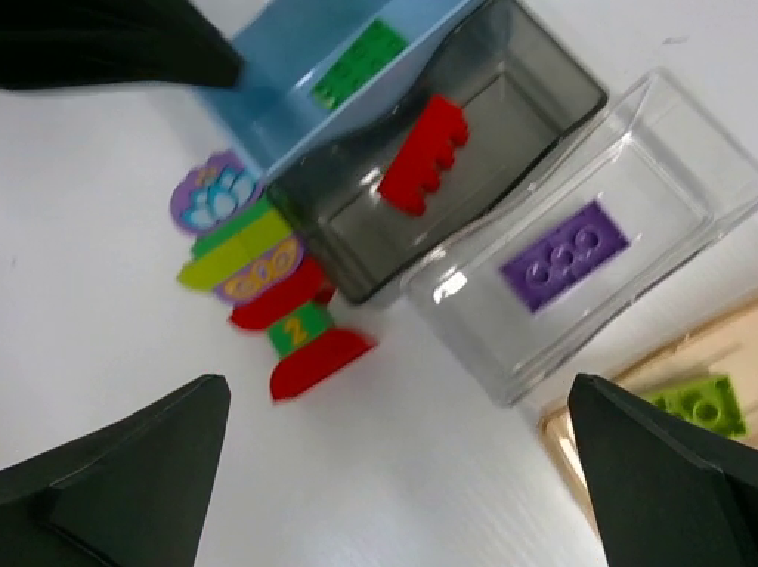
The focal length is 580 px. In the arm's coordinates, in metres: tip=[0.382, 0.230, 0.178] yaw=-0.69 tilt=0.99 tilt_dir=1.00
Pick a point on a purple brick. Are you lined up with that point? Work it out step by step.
Purple brick: at (585, 239)
Spot straight below the gripper: (459, 384)
Error right in the image ≈ 0.071 m
Error up in the image ≈ 0.077 m
Image right, in the arm's axes = (cos(yaw), sin(yaw)) = (cos(-0.69), sin(-0.69)) = (0.771, -0.637)
Image up, in the arm's axes = (-sin(yaw), cos(yaw)) = (0.637, 0.771)
Move = error right × image right + error up × image up = 0.071 × (0.771, -0.637) + 0.077 × (0.637, 0.771) = (0.104, 0.014) m
Goal = tip + move = (0.382, 0.230) + (0.104, 0.014) = (0.486, 0.244) m
Length of the move = √(0.104² + 0.014²) = 0.105 m
Lined up (within 0.02 m)? 0.105 ≥ 0.02, so no
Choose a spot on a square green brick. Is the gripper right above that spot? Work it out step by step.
Square green brick: at (311, 319)
Spot straight below the gripper: (459, 384)
Error right in the image ≈ -0.079 m
Error up in the image ≈ 0.036 m
Image right, in the arm's axes = (cos(yaw), sin(yaw)) = (cos(-0.69), sin(-0.69)) = (0.771, -0.637)
Image up, in the arm's axes = (-sin(yaw), cos(yaw)) = (0.637, 0.771)
Move = error right × image right + error up × image up = -0.079 × (0.771, -0.637) + 0.036 × (0.637, 0.771) = (-0.038, 0.078) m
Goal = tip + move = (0.382, 0.230) + (-0.038, 0.078) = (0.344, 0.308) m
Length of the move = √((-0.038)² + 0.078²) = 0.087 m
Lined up (within 0.02 m)? 0.087 ≥ 0.02, so no
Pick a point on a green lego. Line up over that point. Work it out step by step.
Green lego: at (379, 43)
Spot straight below the gripper: (459, 384)
Error right in the image ≈ -0.042 m
Error up in the image ≈ 0.204 m
Image right, in the arm's axes = (cos(yaw), sin(yaw)) = (cos(-0.69), sin(-0.69)) = (0.771, -0.637)
Image up, in the arm's axes = (-sin(yaw), cos(yaw)) = (0.637, 0.771)
Move = error right × image right + error up × image up = -0.042 × (0.771, -0.637) + 0.204 × (0.637, 0.771) = (0.098, 0.184) m
Goal = tip + move = (0.382, 0.230) + (0.098, 0.184) = (0.480, 0.414) m
Length of the move = √(0.098² + 0.184²) = 0.208 m
Lined up to begin with (within 0.02 m)? 0.208 ≥ 0.02, so no
